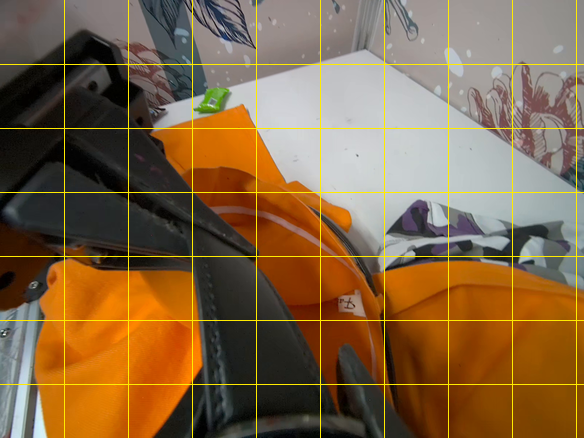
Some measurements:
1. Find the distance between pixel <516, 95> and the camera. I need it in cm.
46.4 cm, roughly.
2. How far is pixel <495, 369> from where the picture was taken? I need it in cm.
Roughly 18.9 cm from the viewpoint.
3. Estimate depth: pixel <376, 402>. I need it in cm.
Maybe 6.7 cm.
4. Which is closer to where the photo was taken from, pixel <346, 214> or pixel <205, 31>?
Going with pixel <346, 214>.
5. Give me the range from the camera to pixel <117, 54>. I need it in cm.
Somewhere near 10.2 cm.
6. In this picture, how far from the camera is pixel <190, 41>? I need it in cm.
That's 53.7 cm.
